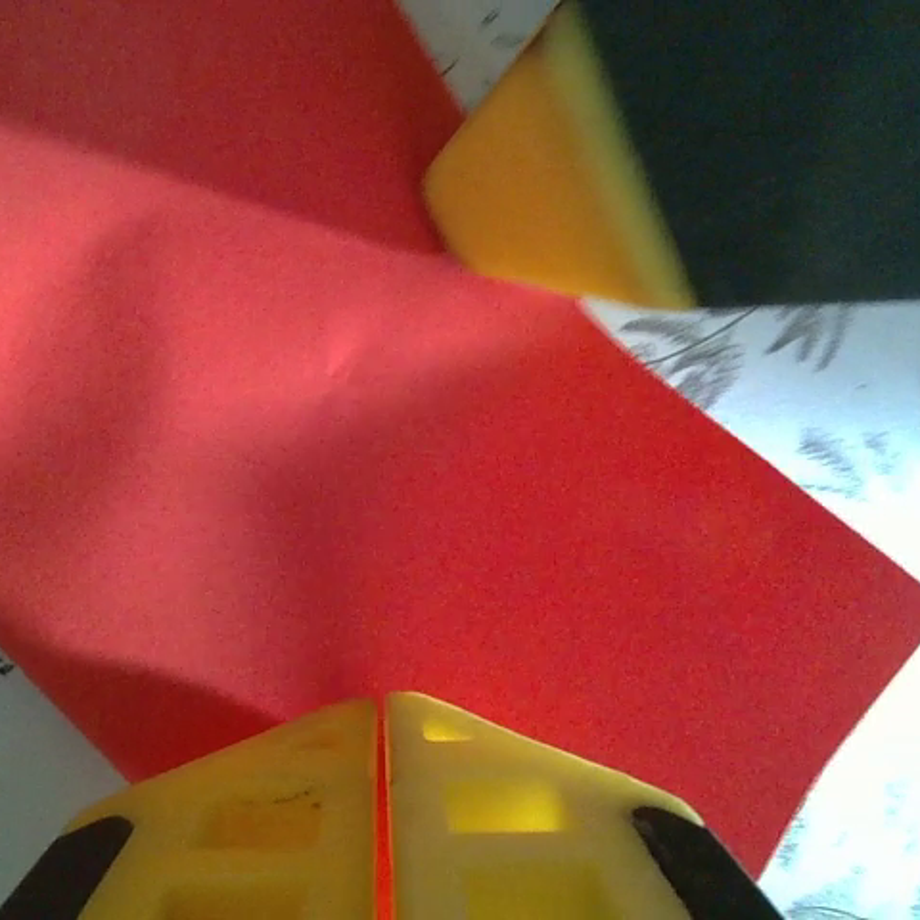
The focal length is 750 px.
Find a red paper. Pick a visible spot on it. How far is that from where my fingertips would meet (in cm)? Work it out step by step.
Where the fingertips would meet: at (383, 734), depth ≈ 9.4 cm
Red paper: at (244, 464), depth ≈ 9.9 cm
Forward = object depth - fingertip depth = 9.9 - 9.4 = 0.5 cm
Right of the fingertips ≈ -1.8 cm
Down from the fingertips ≈ -3.4 cm
Distance = √(forward² + right² + down²) = √(0.5² + (-1.8)² + (-3.4)²) = 3.9 cm
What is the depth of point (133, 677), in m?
0.092
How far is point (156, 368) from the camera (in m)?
0.094
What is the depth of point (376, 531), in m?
0.105
